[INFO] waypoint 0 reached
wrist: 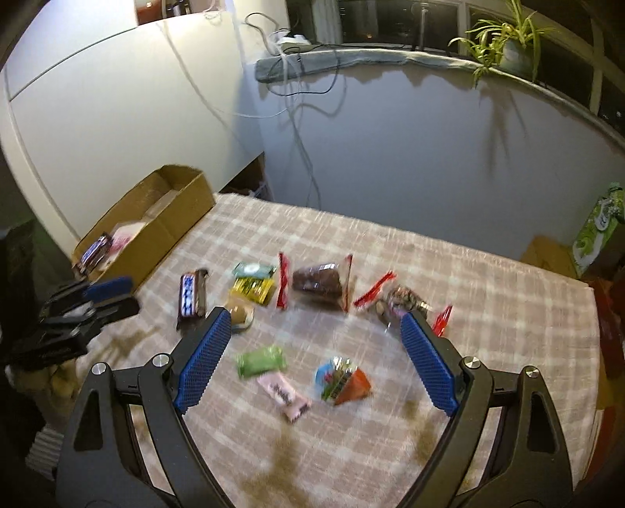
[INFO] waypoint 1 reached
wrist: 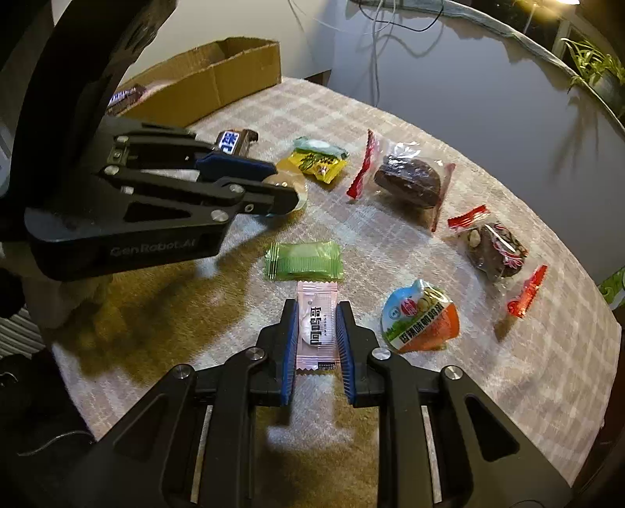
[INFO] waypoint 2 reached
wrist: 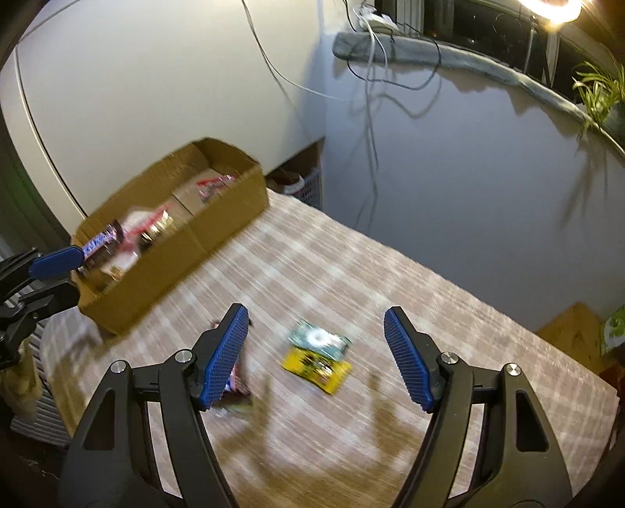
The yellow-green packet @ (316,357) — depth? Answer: 17.2 cm.
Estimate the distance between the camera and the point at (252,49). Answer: 33.8 cm.
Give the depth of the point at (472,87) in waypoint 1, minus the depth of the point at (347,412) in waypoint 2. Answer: 23.8 cm.
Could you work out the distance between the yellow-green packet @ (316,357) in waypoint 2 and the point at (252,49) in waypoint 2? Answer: 51.1 cm.
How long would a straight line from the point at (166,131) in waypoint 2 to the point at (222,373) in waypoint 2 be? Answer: 39.5 cm.
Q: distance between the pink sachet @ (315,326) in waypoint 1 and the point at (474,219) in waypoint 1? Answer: 13.9 cm.
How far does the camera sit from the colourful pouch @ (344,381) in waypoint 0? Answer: 16.3 cm.
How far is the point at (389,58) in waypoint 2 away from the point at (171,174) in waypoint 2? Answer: 49.9 cm.
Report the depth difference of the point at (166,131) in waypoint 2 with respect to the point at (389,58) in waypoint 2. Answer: -8.3 cm.
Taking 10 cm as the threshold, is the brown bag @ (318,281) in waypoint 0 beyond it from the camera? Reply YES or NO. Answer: YES.
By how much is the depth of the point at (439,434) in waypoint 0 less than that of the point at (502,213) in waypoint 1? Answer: 4.2 cm.
